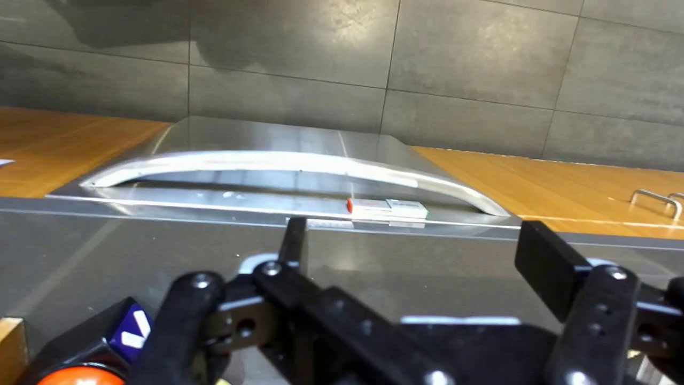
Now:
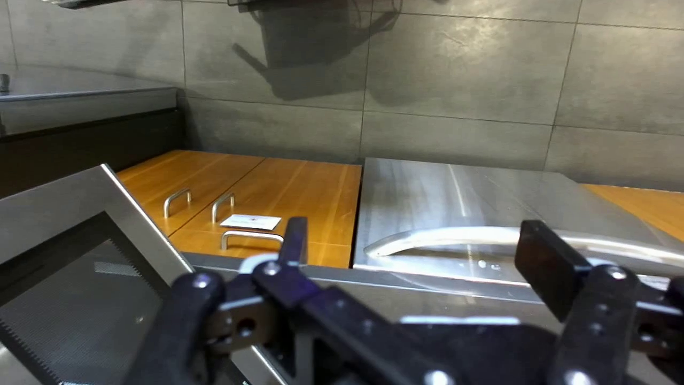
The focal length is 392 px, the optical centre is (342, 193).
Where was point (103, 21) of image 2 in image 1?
out of view
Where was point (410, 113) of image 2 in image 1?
[242, 69]
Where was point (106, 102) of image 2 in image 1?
out of view
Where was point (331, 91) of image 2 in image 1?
[149, 40]
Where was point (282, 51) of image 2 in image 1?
out of view
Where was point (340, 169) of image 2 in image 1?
[154, 126]
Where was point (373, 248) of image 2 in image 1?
[90, 178]
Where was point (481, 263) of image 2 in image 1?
[227, 193]
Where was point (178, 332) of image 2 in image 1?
on the gripper
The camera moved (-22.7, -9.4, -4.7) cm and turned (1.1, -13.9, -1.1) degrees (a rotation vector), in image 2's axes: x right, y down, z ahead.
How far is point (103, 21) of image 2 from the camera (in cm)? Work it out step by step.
In image 1: out of view, so can't triangulate
Depth by eye ≈ 129.1 cm
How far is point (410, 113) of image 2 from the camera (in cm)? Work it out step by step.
In image 1: (242, 69)
Lens distortion: small
Without the rotation = (242, 69) rotated by (-1.1, 13.9, 1.1) degrees = (342, 80)
Disparity in x = 342 - 410 = -68 px
Pixels from centre = 342 - 342 = 0 px
Depth = (focal length · move right - pixels from centre · move ahead) / disparity = (392 · (-22.7) - 0 · (-4.7)) / (-68) = (-8898.4 - 0) / (-68) = -8898.4 / (-68) = 130.9 cm
